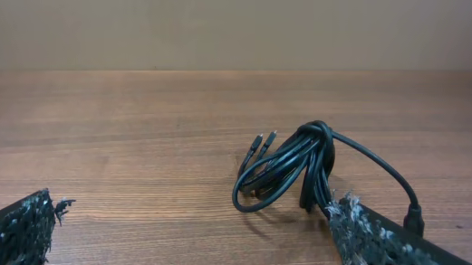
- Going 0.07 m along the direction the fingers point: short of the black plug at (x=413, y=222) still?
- Yes.
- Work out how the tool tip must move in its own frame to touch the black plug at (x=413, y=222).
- 0.205 m to the right / 0.148 m down / 0.128 m forward.
